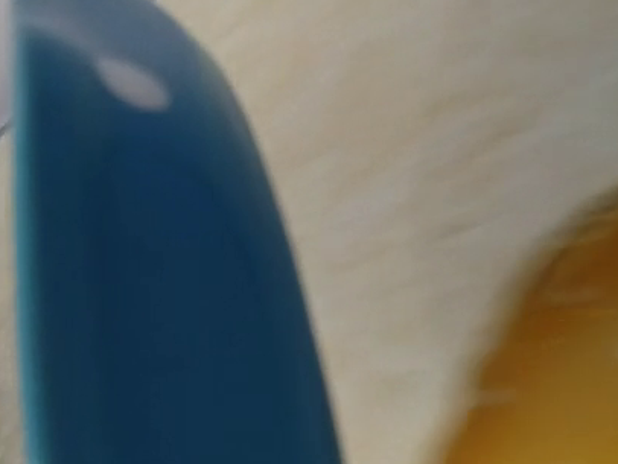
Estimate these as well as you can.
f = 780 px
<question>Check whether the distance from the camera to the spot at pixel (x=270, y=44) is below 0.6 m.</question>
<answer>yep</answer>
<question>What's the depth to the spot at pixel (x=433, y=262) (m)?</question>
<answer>0.338 m</answer>
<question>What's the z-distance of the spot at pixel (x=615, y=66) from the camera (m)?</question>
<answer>0.295 m</answer>
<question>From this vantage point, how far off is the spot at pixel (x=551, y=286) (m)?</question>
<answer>0.249 m</answer>
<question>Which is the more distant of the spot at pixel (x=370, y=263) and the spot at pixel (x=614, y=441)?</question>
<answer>the spot at pixel (x=370, y=263)</answer>
